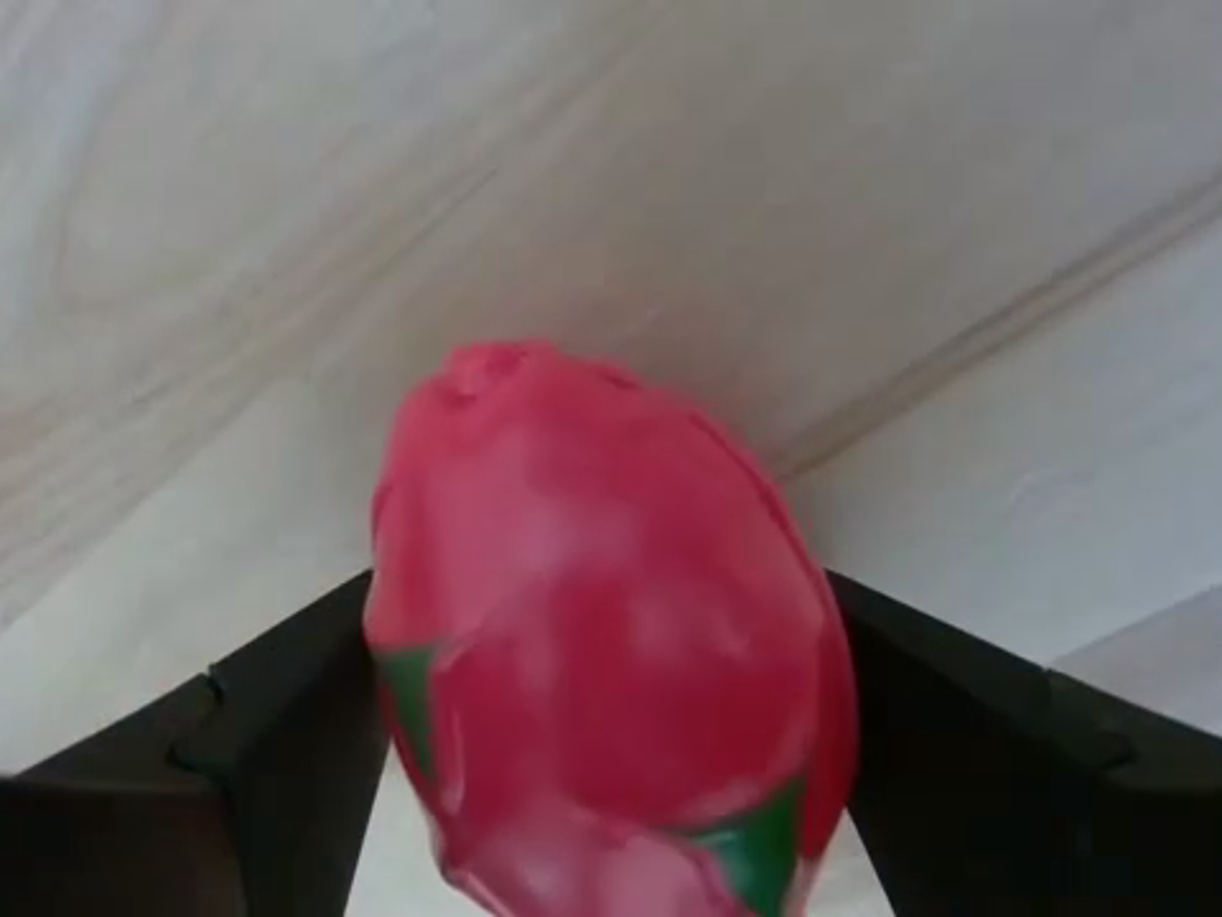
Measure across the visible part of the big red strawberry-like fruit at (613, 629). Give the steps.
True size ≈ 4.5 cm
Edges: (365, 629), (841, 629)
Size in pixels = 841 - 365 = 476 px
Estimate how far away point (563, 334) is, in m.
0.094
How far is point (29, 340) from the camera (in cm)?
10.3
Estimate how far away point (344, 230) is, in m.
0.092
